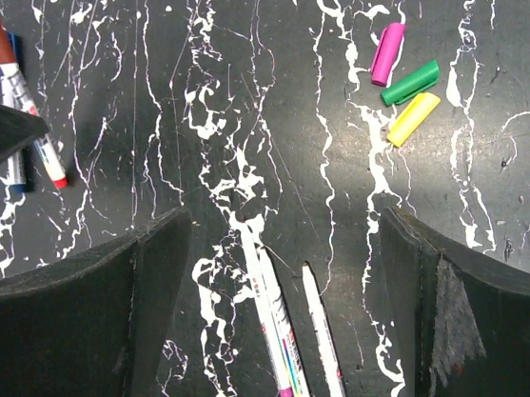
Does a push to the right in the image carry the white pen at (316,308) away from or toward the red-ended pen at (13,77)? Away from
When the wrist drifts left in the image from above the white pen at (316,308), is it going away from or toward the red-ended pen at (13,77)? Toward
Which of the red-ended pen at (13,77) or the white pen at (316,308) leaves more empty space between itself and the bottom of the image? The red-ended pen
